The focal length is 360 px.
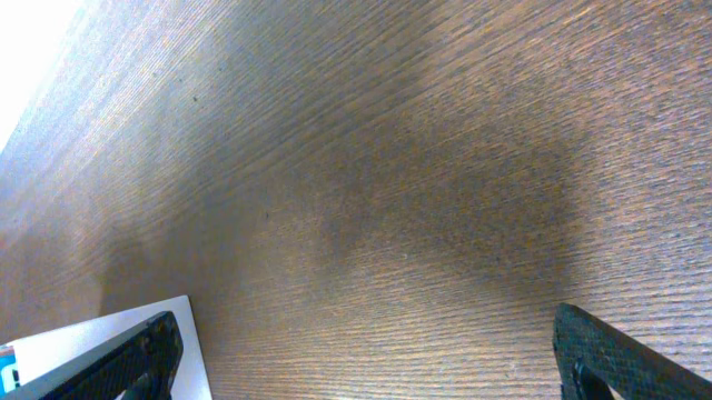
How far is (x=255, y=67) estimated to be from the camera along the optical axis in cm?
20.4

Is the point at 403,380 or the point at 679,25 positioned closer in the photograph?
the point at 679,25

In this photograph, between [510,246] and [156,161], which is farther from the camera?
[156,161]

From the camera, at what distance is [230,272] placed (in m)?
0.23

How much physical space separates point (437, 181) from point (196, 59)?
0.19 meters

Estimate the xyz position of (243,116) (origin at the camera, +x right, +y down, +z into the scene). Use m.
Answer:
(-0.064, -0.049, 0.212)

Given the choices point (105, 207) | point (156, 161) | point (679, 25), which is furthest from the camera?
point (105, 207)

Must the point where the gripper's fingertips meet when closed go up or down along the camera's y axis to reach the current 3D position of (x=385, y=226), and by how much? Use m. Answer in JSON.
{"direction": "up", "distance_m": 0.023}

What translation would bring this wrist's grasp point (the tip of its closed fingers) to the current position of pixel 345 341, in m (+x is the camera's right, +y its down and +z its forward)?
(-0.003, 0.035, 0.080)

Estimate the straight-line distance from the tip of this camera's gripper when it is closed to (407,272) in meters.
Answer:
0.06

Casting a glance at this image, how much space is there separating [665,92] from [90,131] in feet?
1.39

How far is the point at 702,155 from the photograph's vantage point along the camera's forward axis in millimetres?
99

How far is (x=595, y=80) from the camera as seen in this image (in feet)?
0.37

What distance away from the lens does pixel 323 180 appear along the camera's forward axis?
0.18 metres

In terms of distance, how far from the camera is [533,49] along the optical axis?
0.400ft

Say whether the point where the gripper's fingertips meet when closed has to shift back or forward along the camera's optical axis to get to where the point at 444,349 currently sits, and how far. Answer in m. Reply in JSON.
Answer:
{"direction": "forward", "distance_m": 0.051}

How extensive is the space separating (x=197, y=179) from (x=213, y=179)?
1.8cm

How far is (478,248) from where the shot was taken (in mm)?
136

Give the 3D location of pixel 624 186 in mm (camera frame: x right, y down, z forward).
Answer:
(83, -4, 109)

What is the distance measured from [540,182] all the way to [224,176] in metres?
0.18

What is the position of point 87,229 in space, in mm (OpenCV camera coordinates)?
(-269, 31, 362)

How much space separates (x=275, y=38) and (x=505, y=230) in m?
0.15

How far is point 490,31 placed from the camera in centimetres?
13.0

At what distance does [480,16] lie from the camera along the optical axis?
13.2cm

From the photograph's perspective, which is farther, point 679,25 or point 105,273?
point 105,273

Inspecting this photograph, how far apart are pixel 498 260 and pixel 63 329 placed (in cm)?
23.1

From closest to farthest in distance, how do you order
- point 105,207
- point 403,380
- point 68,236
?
point 403,380 → point 105,207 → point 68,236
